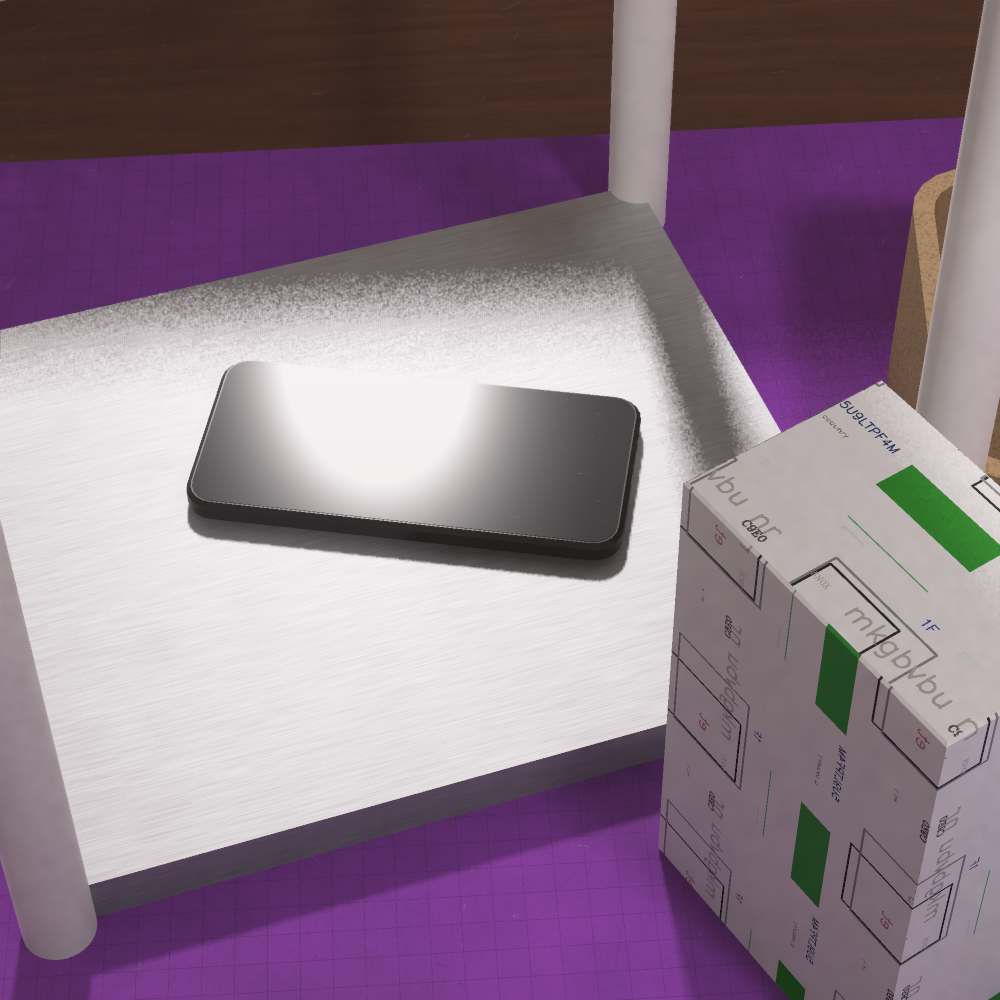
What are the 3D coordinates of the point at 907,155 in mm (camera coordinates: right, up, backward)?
(156, 132, -923)

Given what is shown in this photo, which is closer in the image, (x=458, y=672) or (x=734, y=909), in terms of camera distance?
(x=734, y=909)

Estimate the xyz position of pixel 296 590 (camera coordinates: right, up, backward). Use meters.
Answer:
(-0.064, -0.028, -0.757)

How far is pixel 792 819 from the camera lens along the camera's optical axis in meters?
0.623

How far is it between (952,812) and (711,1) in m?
0.631

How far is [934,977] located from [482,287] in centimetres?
32.2

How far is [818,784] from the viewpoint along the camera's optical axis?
0.602m

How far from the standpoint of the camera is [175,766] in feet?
2.334

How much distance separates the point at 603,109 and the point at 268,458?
1.420ft

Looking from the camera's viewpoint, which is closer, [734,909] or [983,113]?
[983,113]

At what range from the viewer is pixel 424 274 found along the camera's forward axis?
85.5 cm

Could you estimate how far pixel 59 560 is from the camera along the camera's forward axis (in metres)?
0.766

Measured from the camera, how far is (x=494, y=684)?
731 mm

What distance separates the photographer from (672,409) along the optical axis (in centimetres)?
80.9

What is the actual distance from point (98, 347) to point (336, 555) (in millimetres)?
129

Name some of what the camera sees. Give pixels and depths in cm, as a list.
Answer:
- phone (418, 459): 78.3 cm

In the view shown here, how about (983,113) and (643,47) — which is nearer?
(983,113)

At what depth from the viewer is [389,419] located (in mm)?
795
